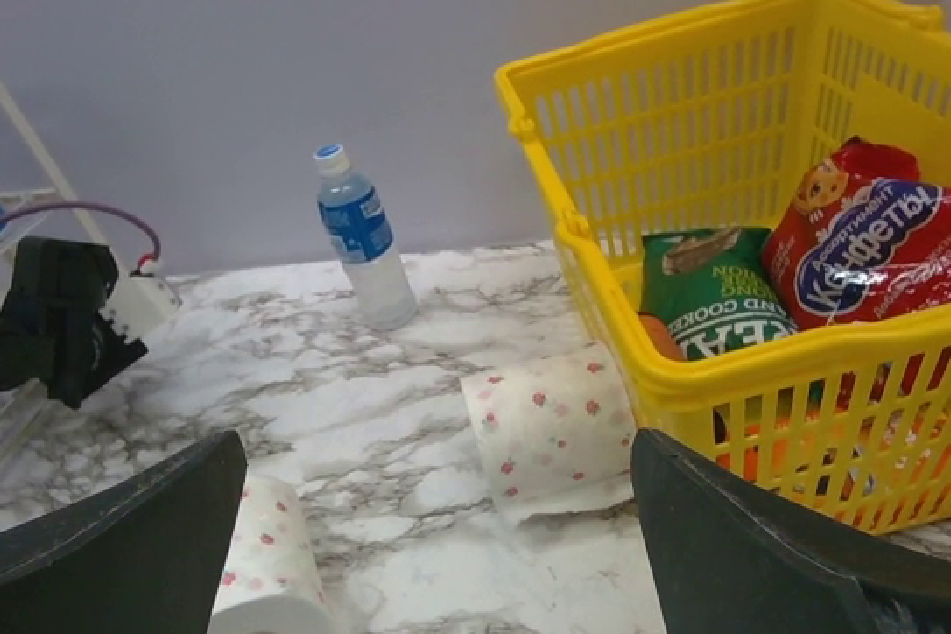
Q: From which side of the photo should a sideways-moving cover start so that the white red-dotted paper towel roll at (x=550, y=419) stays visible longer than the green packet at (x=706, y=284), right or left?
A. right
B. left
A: A.
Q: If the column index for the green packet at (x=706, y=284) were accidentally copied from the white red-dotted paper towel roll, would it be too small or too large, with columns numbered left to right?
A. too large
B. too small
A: B.
